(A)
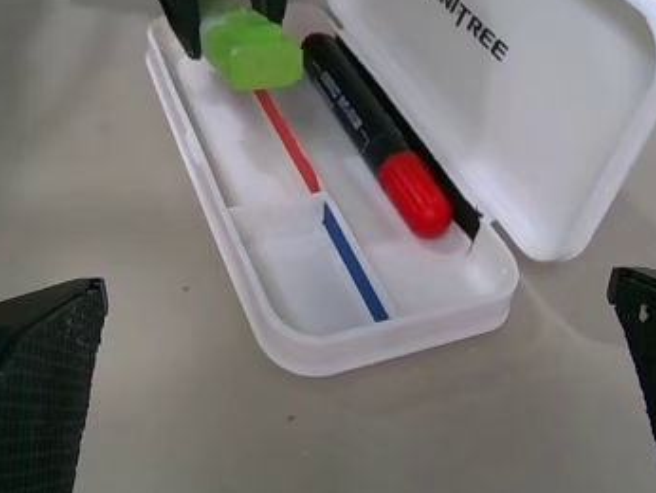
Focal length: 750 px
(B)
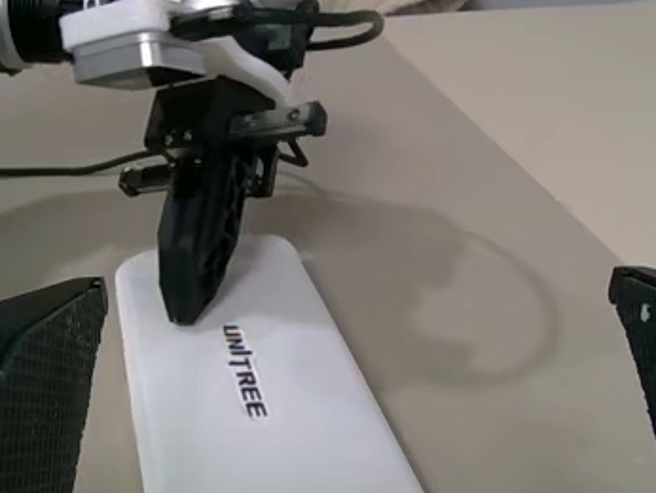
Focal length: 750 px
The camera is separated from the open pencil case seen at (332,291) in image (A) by 25 cm.
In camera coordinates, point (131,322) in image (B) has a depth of 30 cm.
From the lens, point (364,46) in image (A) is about 32 cm away.
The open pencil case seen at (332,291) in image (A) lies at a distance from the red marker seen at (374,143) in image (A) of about 6 cm.
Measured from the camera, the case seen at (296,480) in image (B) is 23 cm away.
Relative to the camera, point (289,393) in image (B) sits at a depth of 27 cm.
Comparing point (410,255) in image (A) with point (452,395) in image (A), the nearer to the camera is point (452,395) in image (A).
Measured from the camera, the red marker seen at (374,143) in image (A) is 28 cm away.
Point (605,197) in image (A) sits 21 cm from the camera.
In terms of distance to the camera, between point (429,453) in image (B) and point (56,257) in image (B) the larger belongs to point (56,257) in image (B).
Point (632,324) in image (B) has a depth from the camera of 10 cm.
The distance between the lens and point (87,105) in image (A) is 32 cm.
